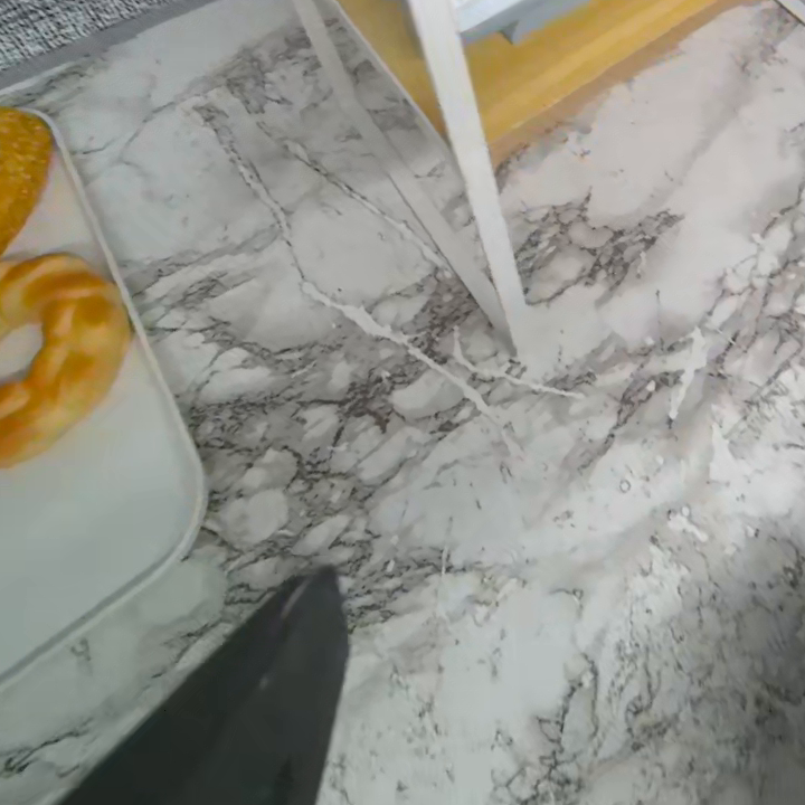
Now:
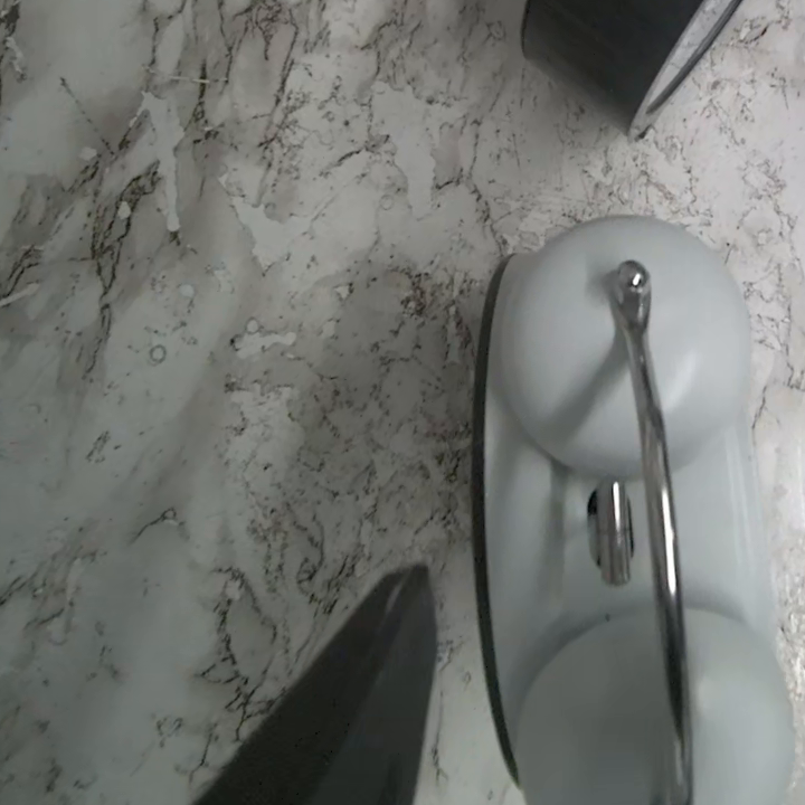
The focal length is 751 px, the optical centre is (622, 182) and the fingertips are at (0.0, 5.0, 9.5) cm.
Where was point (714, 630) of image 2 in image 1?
out of view
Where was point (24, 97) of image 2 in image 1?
[633, 287]
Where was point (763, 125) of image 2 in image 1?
out of view
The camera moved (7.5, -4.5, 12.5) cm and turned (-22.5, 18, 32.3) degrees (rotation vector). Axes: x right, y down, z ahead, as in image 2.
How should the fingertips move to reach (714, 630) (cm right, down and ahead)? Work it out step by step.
Same point in image 1: out of view, so can't triangulate
Depth by eye: about 12.4 cm
Right of the camera: about 1.5 cm
Down from the camera: about 6.9 cm
From the fingertips = (right, down, depth) - fingertips = (1.5, 6.9, 12.4) - (0.0, 5.0, 9.5) = (1.5, 1.9, 2.9) cm
Between the fingers? no
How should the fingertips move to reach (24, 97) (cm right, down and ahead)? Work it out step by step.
Same point in image 1: (633, 287)
Lens distortion: small
Corrected for the turn = (633, 287) rotated by (22.5, -18, -32.3) degrees = (371, 45)
Shift in x = 371 - 24 = 347 px
Pixels from centre = 371 - 622 = -251 px
Depth = (focal length * move right - pixels from centre * move ahead) / shift = (751 * 7.5 - (-251) * 12.5) / 347 = (5632.5 - (-3137.5)) / 347 = 8770 / 347 = 25.3 cm
Right of the camera: about -20.3 cm
Down from the camera: about -2.7 cm
From the fingertips = (right, down, depth) - fingertips = (-20.3, -2.7, 25.3) - (0.0, 5.0, 9.5) = (-20.3, -7.7, 15.8) cm
Between the fingers? no
